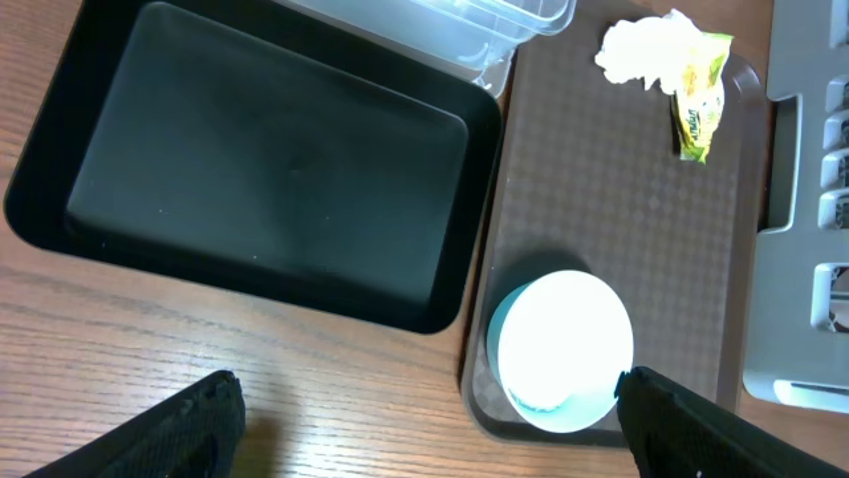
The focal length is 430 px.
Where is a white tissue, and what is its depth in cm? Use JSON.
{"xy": [646, 45], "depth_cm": 39.1}
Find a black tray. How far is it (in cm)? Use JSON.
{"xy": [258, 159], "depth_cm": 30.4}
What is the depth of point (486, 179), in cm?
33.6
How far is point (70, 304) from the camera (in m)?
0.26
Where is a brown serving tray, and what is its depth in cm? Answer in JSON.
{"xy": [624, 213], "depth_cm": 40.4}
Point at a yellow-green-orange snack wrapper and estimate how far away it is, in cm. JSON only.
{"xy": [699, 94], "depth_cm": 42.6}
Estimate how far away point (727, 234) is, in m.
0.44
